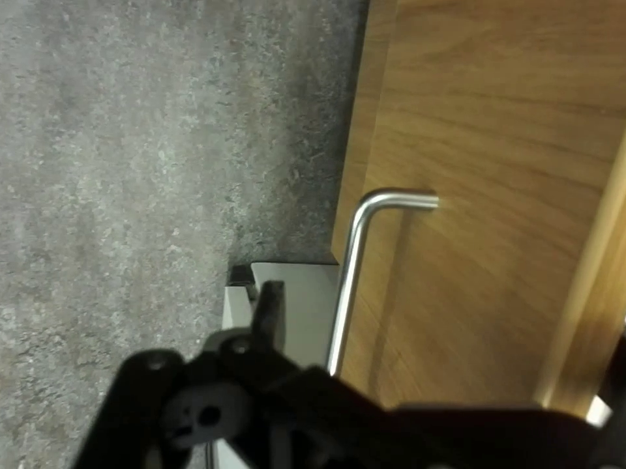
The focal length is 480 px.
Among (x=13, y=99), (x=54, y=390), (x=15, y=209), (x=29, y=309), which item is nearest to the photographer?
(x=13, y=99)

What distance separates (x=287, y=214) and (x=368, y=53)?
14.47 inches

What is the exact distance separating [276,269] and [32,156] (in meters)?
0.493

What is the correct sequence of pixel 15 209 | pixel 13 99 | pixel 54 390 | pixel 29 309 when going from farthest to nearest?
pixel 54 390
pixel 29 309
pixel 15 209
pixel 13 99

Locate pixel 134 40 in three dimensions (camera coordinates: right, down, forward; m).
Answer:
(-0.309, -0.337, 0.835)

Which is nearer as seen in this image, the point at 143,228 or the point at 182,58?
the point at 182,58

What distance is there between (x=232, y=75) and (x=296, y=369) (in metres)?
0.864

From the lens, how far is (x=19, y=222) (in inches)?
35.37

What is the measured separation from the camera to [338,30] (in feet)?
2.956

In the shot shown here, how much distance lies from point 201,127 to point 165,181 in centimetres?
12.6

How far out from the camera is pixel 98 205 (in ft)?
3.012

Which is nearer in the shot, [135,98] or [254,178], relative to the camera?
[135,98]

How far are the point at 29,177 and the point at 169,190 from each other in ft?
0.794

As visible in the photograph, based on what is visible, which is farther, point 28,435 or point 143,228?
point 28,435

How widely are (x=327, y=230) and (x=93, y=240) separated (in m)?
0.470

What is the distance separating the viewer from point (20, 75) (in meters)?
0.818

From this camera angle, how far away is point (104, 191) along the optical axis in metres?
0.912

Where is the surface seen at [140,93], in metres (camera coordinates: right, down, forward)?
(-0.310, -0.255, 0.867)

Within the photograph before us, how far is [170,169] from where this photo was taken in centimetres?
92.3

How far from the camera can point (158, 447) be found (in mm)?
88

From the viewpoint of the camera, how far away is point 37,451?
1.070m

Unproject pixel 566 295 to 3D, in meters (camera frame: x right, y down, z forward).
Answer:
(0.066, 0.016, 0.124)

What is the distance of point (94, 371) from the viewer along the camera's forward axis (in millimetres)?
1034
